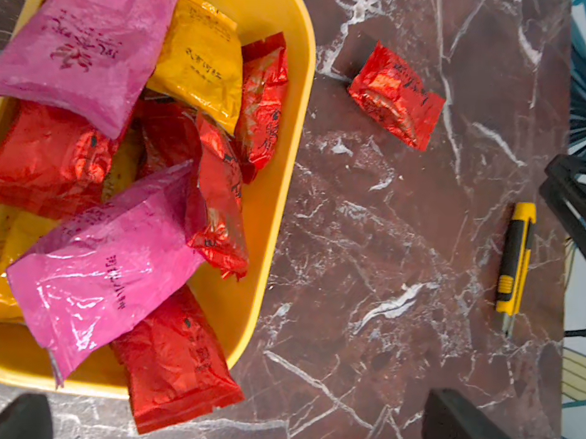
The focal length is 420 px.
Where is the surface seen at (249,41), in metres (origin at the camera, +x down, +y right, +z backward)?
(-0.121, -0.032, -0.292)

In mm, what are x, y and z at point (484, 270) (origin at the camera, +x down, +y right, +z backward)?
(52, 216, -534)

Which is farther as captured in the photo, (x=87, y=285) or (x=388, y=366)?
(x=388, y=366)

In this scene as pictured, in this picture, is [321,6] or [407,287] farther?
[407,287]

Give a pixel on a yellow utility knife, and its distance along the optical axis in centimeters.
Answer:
(515, 257), 54.9 centimeters

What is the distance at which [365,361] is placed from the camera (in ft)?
1.345

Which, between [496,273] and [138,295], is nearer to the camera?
[138,295]

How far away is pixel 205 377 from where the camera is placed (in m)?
0.214

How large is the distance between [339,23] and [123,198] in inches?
10.68

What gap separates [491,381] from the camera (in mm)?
547

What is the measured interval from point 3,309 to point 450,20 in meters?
0.502

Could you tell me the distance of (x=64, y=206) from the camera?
0.196 m

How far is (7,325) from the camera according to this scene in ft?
0.632

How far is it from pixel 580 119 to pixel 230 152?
72.1 cm

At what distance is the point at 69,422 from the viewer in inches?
9.77

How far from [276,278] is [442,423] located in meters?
0.249

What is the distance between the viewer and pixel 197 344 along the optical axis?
8.68 inches

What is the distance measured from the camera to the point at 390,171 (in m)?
0.427
